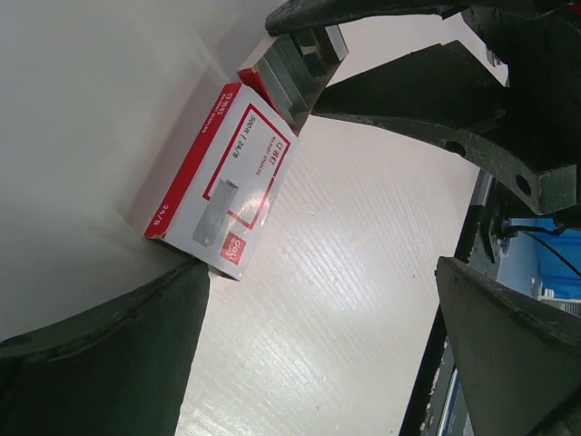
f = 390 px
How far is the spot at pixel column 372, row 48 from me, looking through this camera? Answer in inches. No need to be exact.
Its depth is about 10 in.
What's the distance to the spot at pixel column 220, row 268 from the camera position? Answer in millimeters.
About 155 mm from the camera.
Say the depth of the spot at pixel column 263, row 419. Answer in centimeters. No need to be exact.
Its depth is about 19 cm.
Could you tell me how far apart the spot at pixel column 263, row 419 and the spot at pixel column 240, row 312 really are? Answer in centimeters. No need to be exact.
6 cm or so.
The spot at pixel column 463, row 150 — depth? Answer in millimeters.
The spot at pixel column 463, row 150 sits about 145 mm away.
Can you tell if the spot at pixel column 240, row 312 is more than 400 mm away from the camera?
No.
